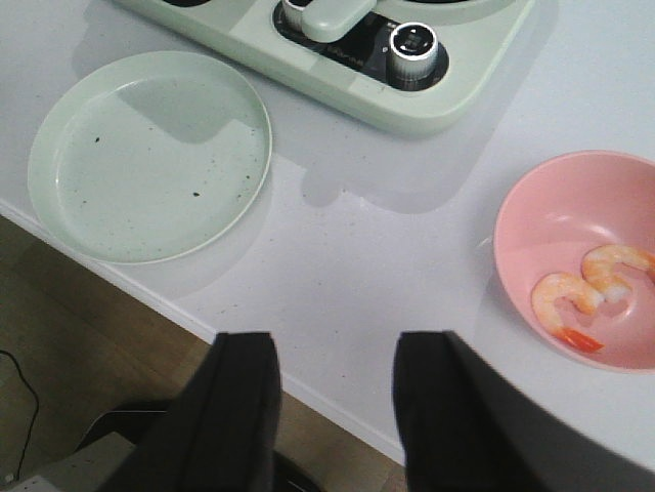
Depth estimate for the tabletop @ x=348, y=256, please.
0.366 metres, roughly.

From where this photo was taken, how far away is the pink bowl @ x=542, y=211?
0.341 metres.

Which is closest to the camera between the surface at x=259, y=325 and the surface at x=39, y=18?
Pretty sure it's the surface at x=259, y=325.

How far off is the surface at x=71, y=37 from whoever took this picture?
0.465 metres from the camera.

